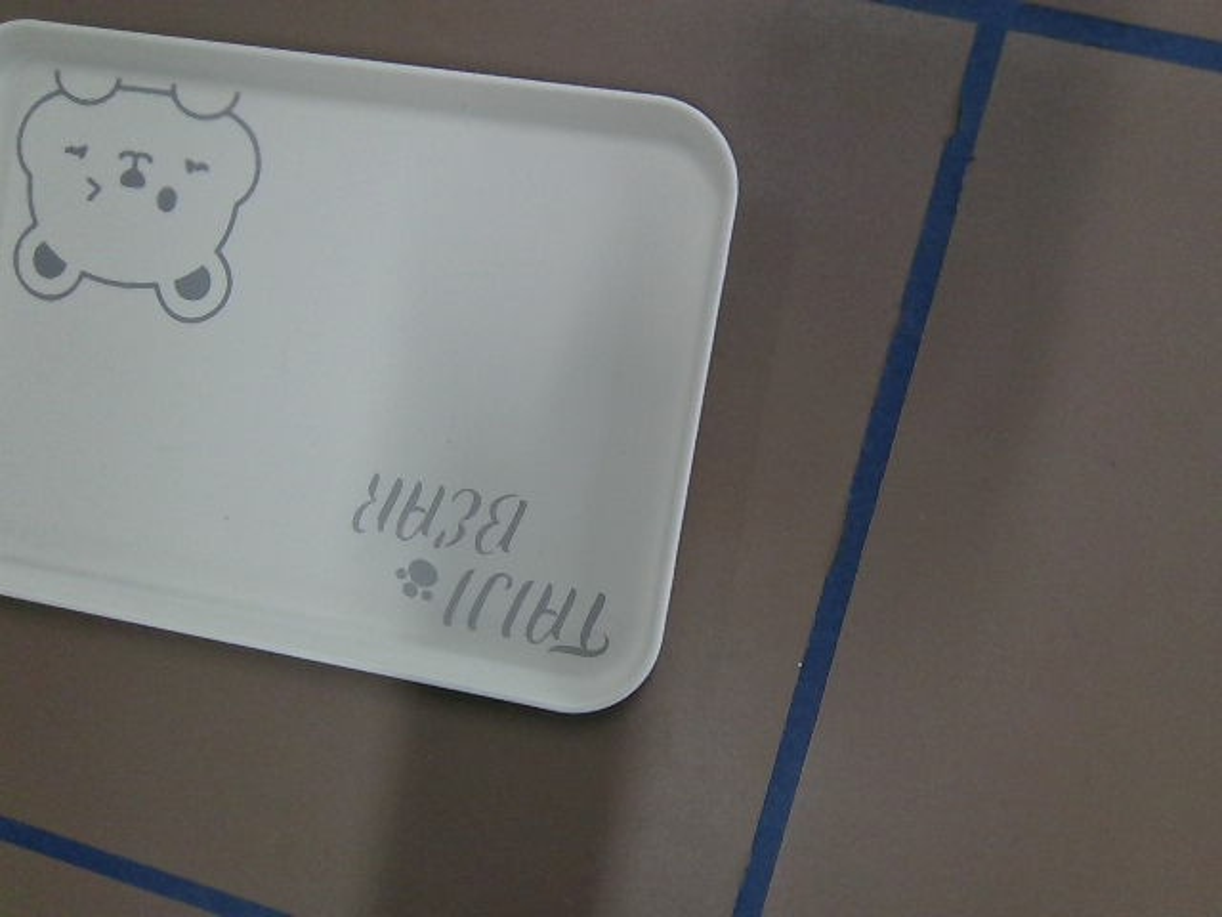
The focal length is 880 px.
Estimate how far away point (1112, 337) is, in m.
0.305
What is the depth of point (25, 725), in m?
0.358
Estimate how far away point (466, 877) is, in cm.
33.8
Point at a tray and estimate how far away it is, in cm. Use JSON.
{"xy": [358, 325], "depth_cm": 33.5}
